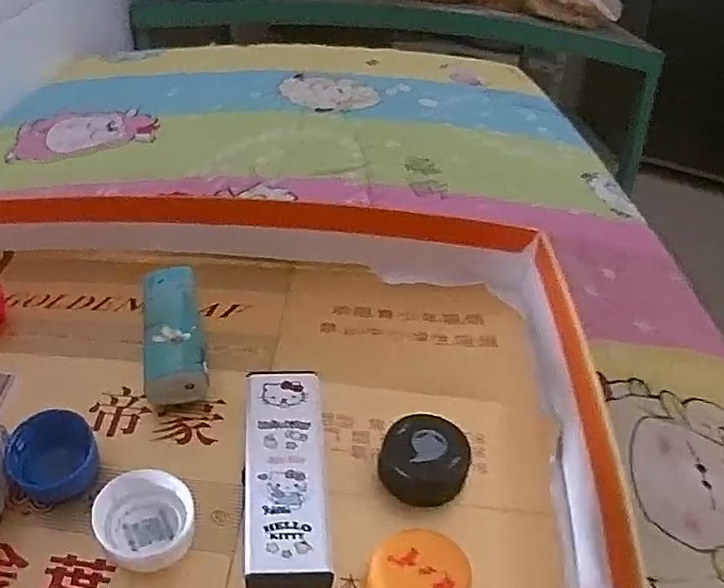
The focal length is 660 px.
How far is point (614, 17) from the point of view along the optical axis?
95.5 cm

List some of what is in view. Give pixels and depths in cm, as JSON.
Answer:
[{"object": "white cartoon-printed box", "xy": [289, 485], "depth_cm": 18.7}]

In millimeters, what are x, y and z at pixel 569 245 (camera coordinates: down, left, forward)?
(-31, -118, 364)

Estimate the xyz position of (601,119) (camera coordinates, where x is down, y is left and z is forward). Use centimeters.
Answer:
(-62.7, -83.3, 212.9)

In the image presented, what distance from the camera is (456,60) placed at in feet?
2.286

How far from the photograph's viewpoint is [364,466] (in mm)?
211

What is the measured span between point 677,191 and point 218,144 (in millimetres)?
1821

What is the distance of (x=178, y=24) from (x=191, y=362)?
851mm

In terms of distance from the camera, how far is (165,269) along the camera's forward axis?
0.278 m

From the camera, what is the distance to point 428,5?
93.8 cm

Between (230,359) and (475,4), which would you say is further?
(475,4)

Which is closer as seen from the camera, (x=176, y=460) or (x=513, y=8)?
(x=176, y=460)

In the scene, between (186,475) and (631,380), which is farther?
(631,380)

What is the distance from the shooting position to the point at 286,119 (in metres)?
0.487

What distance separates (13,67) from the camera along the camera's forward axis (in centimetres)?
55.2

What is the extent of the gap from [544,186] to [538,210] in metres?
0.041

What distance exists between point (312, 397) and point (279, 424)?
16mm

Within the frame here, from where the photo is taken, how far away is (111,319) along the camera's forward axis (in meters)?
0.264
